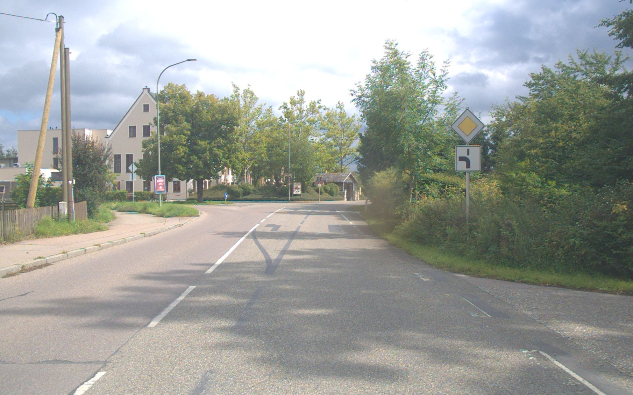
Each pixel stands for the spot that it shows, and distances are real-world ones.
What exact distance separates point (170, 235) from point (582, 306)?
14.7 meters

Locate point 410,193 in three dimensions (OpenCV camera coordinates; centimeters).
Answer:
(332, -14, 1992)

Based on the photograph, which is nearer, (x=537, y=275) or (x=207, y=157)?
(x=537, y=275)

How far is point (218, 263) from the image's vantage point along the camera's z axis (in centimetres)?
1226

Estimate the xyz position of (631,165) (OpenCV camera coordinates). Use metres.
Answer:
(7.71, -0.74, 13.83)

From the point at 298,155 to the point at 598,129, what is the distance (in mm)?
54461

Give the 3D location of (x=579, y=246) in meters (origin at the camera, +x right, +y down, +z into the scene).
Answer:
(4.92, 0.88, 10.61)

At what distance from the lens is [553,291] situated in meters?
9.25

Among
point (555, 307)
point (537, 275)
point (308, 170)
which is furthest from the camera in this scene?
point (308, 170)

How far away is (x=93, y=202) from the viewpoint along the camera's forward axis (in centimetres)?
3206

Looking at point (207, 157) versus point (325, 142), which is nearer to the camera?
point (207, 157)

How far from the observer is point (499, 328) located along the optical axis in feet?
21.2

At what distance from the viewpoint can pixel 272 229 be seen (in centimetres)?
2351

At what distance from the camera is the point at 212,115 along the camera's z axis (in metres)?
54.2

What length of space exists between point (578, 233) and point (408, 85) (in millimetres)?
8541

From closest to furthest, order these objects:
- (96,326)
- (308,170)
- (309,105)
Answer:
(96,326) < (308,170) < (309,105)

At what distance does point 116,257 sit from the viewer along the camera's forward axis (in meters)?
13.1

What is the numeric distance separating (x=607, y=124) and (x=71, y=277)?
13945 mm

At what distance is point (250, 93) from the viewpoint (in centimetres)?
7527

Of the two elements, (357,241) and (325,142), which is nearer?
(357,241)

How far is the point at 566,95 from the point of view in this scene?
22.6m

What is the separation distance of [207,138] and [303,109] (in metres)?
27.2

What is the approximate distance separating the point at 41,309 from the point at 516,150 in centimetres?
1947
